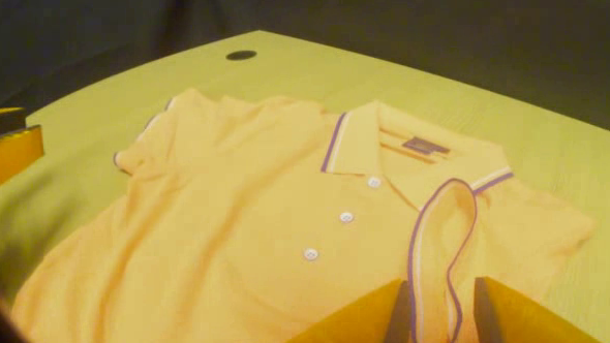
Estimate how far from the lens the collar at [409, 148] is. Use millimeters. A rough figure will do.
around 292 millimetres

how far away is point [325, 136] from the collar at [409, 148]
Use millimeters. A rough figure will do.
around 80 millimetres

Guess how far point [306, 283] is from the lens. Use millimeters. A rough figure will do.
around 184 millimetres

